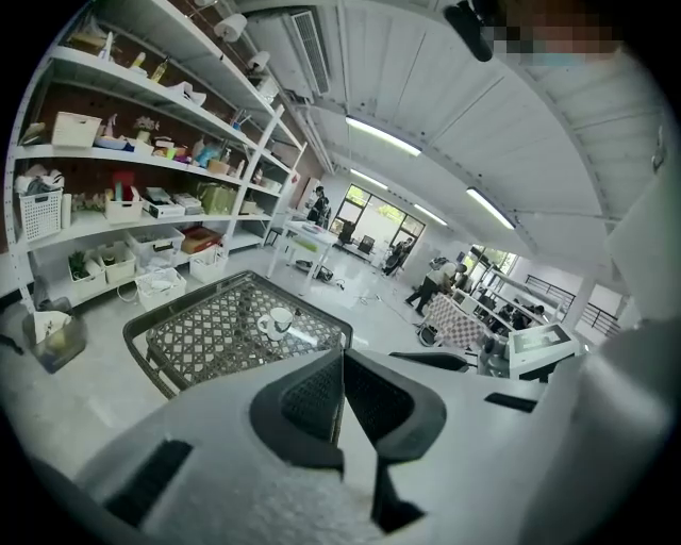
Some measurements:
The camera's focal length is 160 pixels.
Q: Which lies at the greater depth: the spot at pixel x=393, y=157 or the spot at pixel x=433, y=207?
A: The spot at pixel x=433, y=207
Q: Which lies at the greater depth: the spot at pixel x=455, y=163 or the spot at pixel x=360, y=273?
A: The spot at pixel x=360, y=273
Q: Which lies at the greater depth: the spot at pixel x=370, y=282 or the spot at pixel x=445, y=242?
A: The spot at pixel x=445, y=242
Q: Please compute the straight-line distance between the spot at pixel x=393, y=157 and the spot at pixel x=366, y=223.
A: 2.31m
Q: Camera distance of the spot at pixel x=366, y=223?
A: 5.11m
